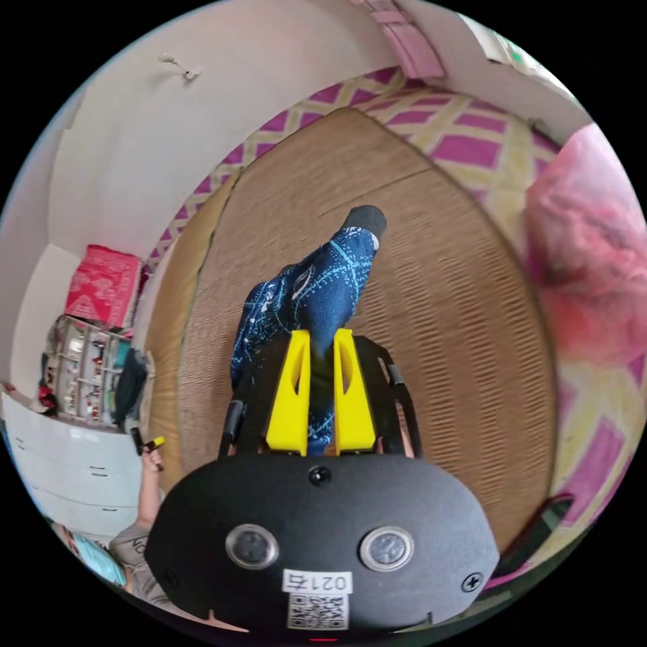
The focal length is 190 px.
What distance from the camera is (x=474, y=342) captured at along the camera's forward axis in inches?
10.19

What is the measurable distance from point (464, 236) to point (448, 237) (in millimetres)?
35

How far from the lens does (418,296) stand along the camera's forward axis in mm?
332

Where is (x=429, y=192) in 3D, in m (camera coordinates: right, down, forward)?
(0.275, -0.359, 0.374)

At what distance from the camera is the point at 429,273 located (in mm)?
331

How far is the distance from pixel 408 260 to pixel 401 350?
190 millimetres

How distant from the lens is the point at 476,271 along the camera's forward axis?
0.919ft

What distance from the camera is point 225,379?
1.832 feet

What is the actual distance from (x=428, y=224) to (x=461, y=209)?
0.10 metres

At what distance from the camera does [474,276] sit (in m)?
0.28

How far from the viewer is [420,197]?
1.263 ft

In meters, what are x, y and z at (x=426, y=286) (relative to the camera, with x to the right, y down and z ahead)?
(0.196, -0.082, 0.329)

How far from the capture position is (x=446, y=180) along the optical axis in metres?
0.35

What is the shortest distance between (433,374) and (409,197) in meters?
0.44

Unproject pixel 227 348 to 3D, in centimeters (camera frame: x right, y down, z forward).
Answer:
(-34.1, 6.5, 61.1)

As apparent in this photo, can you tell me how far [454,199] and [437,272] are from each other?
0.23m

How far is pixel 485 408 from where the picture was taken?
0.730ft

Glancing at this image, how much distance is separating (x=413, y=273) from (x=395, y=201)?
0.797 ft
